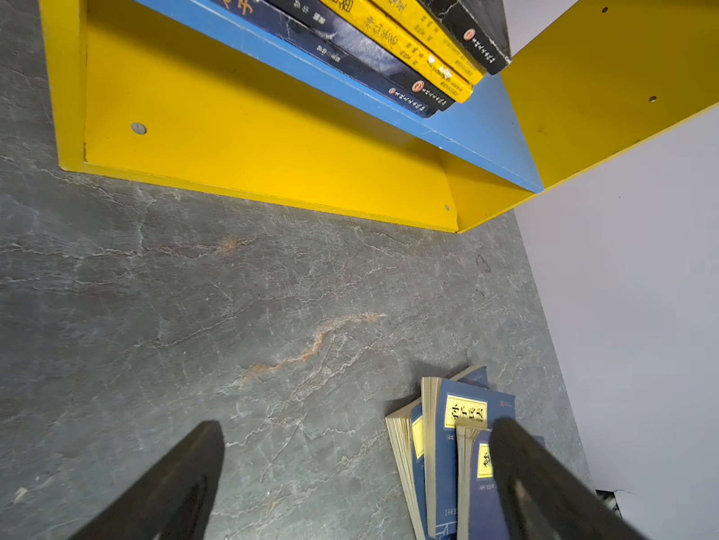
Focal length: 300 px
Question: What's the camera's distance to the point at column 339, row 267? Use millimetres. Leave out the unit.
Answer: 331

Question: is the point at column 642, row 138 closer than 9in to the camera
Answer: No.

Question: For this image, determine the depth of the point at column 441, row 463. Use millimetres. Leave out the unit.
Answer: 307

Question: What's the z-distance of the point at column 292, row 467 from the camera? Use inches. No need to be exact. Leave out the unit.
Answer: 9

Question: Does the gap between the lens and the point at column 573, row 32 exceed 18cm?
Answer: Yes.

